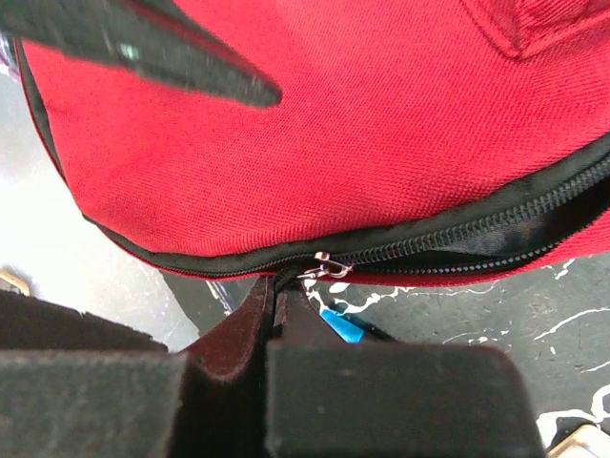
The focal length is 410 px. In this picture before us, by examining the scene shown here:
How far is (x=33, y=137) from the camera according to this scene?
42.5cm

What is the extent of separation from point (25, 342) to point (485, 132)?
0.485 feet

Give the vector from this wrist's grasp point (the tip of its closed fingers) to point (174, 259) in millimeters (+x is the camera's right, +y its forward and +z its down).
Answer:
(-40, 9, -8)

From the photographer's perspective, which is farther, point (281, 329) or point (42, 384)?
point (281, 329)

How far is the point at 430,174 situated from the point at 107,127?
0.13 metres

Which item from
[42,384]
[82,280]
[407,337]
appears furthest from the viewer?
[82,280]

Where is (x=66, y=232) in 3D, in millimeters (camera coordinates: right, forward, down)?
(-259, 443, 4)

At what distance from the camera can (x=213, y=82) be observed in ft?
0.26

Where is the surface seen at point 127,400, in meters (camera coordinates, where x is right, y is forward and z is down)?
(-0.013, 0.030, 0.013)

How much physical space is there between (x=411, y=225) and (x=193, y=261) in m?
0.08

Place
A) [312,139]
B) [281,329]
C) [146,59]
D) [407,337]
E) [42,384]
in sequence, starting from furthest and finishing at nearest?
[407,337]
[312,139]
[281,329]
[146,59]
[42,384]

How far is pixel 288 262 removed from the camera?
141 millimetres

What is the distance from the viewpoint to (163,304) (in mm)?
392

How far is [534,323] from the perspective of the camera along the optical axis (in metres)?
0.23

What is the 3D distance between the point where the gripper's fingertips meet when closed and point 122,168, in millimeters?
76

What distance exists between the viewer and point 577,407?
23.2 cm

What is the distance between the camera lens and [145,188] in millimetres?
156

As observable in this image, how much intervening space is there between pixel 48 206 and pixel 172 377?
497mm

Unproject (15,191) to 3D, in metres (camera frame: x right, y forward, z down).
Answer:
(-0.337, 0.473, -0.044)

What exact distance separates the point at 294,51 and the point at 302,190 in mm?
51

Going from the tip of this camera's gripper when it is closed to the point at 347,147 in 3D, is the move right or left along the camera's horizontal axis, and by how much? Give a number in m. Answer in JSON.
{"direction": "right", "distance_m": 0.024}

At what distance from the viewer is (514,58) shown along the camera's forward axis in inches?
4.84

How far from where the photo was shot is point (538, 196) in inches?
4.57

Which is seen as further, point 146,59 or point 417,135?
point 417,135

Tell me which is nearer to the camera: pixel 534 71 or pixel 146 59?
pixel 146 59

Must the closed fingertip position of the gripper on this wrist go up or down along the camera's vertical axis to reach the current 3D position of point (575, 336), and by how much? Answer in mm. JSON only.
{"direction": "down", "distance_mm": 39}

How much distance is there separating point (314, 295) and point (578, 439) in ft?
0.58
